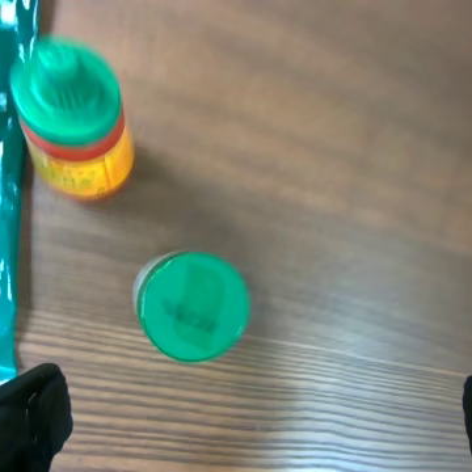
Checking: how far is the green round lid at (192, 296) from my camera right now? about 9.9in
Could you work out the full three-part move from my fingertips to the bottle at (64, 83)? 3.1in left, then 2.1in up, then 3.8in forward
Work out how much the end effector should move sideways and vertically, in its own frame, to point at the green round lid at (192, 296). 1.9in left, then 2.8in down
